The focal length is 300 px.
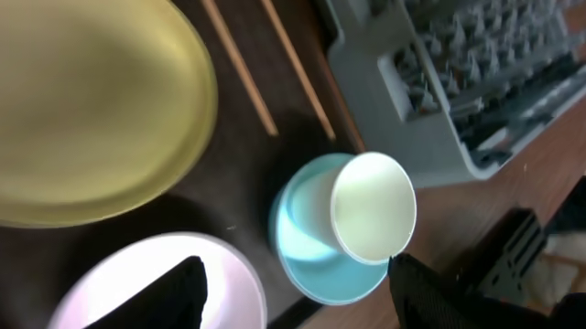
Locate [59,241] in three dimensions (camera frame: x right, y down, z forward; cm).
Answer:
(-15.6, 5.1, 19.4)

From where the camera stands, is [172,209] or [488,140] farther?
[488,140]

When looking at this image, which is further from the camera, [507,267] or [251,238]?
[507,267]

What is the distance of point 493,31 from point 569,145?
0.278 metres

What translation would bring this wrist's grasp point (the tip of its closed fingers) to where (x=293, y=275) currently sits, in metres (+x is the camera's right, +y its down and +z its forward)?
(0.000, 0.047, 0.121)

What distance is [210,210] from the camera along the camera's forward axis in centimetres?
23.9

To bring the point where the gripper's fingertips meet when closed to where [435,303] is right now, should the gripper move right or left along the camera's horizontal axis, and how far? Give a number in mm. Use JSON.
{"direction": "right", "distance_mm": 32}

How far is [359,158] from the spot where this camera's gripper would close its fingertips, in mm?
123

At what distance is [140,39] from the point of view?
22.7cm

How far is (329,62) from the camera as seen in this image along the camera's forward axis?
1.017 ft

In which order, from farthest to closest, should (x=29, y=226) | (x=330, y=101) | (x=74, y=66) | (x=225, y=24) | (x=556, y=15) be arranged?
(x=556, y=15) > (x=330, y=101) > (x=225, y=24) > (x=74, y=66) > (x=29, y=226)

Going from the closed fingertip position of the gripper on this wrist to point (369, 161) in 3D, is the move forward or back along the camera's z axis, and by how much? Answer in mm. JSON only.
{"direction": "forward", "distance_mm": 119}

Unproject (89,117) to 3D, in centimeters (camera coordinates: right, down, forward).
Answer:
(-14.6, -3.4, 20.8)

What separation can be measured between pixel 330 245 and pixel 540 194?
0.453m

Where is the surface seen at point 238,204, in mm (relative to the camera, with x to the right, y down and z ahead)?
(-48, 33, 250)

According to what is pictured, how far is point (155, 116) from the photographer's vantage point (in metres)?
0.227

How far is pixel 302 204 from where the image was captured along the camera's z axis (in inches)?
8.62

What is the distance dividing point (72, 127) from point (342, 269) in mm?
239

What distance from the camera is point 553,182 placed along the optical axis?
490 millimetres

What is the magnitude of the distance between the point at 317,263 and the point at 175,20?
0.234 meters

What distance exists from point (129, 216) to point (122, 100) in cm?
8.6

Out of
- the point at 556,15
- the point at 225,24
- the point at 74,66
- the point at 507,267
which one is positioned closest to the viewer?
the point at 74,66

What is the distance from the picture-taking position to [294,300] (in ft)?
0.862

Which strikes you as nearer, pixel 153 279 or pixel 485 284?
pixel 153 279

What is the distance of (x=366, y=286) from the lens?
0.806ft

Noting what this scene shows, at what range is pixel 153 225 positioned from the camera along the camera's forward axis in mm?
220

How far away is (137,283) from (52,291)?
0.168 feet
